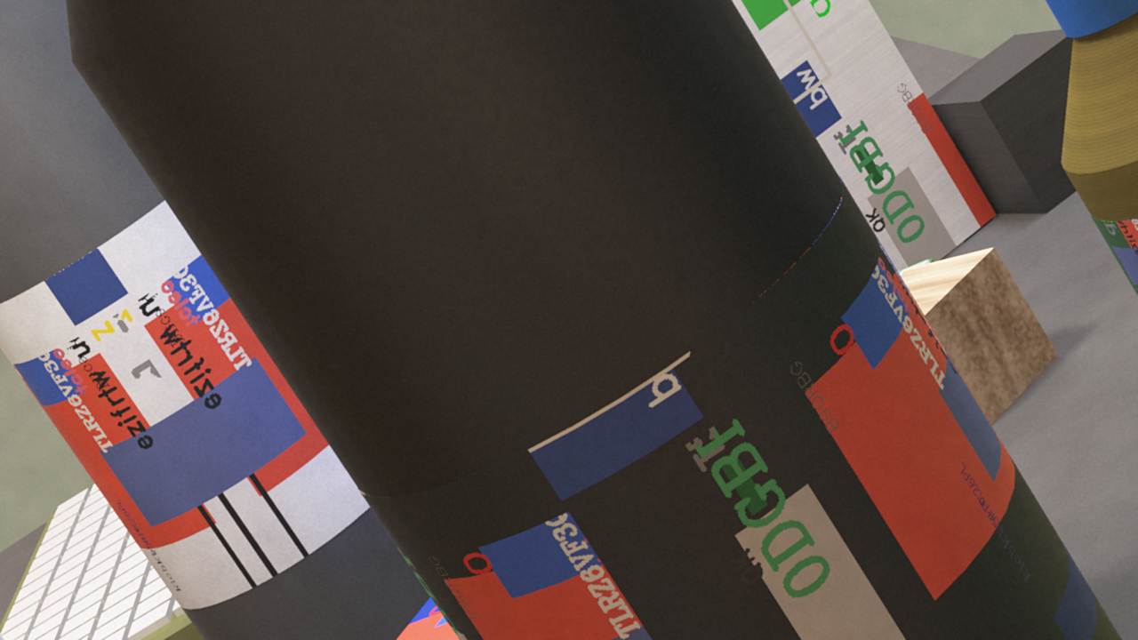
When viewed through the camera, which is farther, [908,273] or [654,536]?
[908,273]

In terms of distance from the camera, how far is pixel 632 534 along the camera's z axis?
418 millimetres

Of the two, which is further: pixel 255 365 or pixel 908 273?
pixel 255 365

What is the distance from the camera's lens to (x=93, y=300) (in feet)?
2.919

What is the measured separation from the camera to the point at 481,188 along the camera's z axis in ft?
1.329

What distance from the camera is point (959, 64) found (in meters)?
1.178

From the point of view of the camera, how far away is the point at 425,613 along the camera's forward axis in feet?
2.792

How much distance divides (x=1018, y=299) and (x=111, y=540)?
51.0cm

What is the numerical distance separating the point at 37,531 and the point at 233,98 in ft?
3.349

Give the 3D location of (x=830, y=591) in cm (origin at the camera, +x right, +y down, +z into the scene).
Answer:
(3.7, 3.9, 42.2)

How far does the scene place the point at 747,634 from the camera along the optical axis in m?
0.422

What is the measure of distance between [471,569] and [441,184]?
2.42 inches

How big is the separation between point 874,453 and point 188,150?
107 millimetres

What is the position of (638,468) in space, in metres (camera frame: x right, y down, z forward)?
(0.010, 0.021, 0.415)

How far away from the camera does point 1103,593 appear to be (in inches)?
25.99

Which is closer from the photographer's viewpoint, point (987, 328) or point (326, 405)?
point (326, 405)

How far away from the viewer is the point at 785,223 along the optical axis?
42.4 cm
